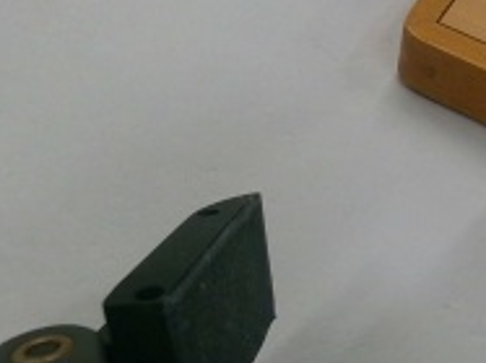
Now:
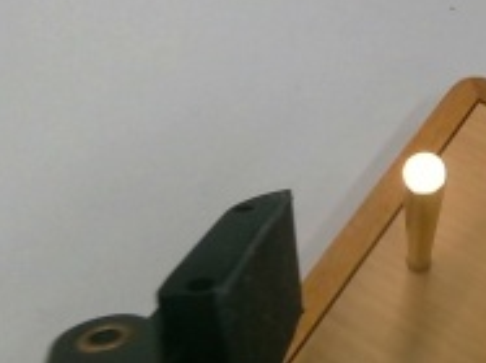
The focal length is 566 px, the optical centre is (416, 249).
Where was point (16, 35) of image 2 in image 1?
out of view
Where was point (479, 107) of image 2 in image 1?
out of view
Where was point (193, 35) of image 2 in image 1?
out of view
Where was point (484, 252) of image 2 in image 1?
out of view
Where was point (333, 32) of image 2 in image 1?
out of view
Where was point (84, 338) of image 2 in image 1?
on the gripper
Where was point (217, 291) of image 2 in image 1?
on the gripper
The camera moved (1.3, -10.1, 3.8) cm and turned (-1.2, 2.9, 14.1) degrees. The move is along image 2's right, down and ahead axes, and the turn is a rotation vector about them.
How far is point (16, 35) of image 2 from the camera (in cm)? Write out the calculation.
Match in image 1: out of view, so can't triangulate
Depth ≈ 19.0 cm
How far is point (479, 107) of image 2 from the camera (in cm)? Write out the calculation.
Match in image 1: out of view, so can't triangulate
Depth ≈ 15.6 cm
